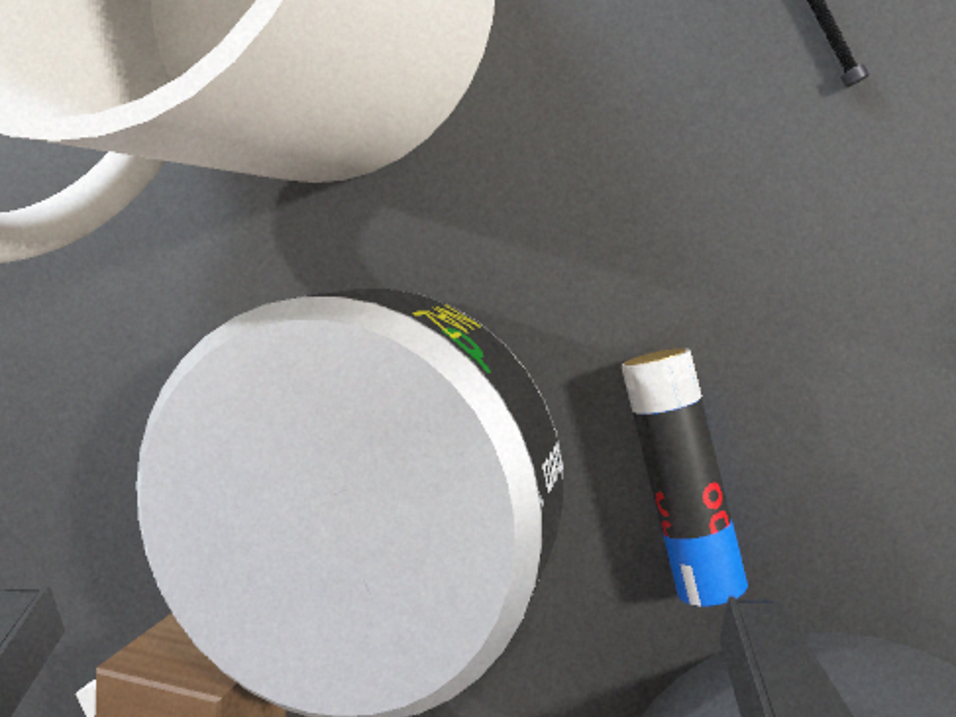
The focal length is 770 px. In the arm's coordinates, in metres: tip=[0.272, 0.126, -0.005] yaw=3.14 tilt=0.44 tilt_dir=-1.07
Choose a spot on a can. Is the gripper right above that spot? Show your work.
Can: at (350, 501)
Where the gripper would land: (429, 565)
Offset right in the image ≈ -0.016 m
Offset up in the image ≈ 0.011 m
Image right, in the arm's axes = (cos(yaw), sin(yaw)) = (cos(3.14), sin(3.14)) = (-1.000, 0.002)
Image up, in the arm's axes = (-sin(yaw), cos(yaw)) = (-0.002, -1.000)
Move = offset right * image right + offset up * image up = -0.016 * (-1.000, 0.002) + 0.011 * (-0.002, -1.000) = (0.016, -0.011) m
New position = tip + move = (0.272, 0.126) + (0.016, -0.011) = (0.288, 0.115) m
Distance to move = sqrt(0.016^2 + (-0.011)^2) = 0.019 m
Lined up (within 0.02 m)? 0.019 < 0.02, so yes
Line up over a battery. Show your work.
Battery: at (684, 476)
Where the gripper would land: (429, 565)
Offset right in the image ≈ 0.045 m
Offset up in the image ≈ 0.014 m
Image right, in the arm's axes = (cos(yaw), sin(yaw)) = (cos(3.14), sin(3.14)) = (-1.000, 0.002)
Image up, in the arm's axes = (-sin(yaw), cos(yaw)) = (-0.002, -1.000)
Move = offset right * image right + offset up * image up = 0.045 * (-1.000, 0.002) + 0.014 * (-0.002, -1.000) = (-0.045, -0.014) m
New position = tip + move = (0.272, 0.126) + (-0.045, -0.014) = (0.227, 0.112) m
Distance to move = sqrt((-0.045)^2 + (-0.014)^2) = 0.047 m
Lined up before the move (within 0.02 m)? 0.047 >= 0.02, so no
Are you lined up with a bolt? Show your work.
Bolt: at (833, 32)
Where the gripper would land: (429, 565)
Offset right in the image ≈ 0.070 m
Offset up in the image ≈ 0.101 m
Image right, in the arm's axes = (cos(yaw), sin(yaw)) = (cos(3.14), sin(3.14)) = (-1.000, 0.002)
Image up, in the arm's axes = (-sin(yaw), cos(yaw)) = (-0.002, -1.000)
Move = offset right * image right + offset up * image up = 0.070 * (-1.000, 0.002) + 0.101 * (-0.002, -1.000) = (-0.070, -0.101) m
New position = tip + move = (0.272, 0.126) + (-0.070, -0.101) = (0.202, 0.025) m
Distance to move = sqrt((-0.070)^2 + (-0.101)^2) = 0.123 m
Lined up (within 0.02 m)? 0.123 >= 0.02, so no
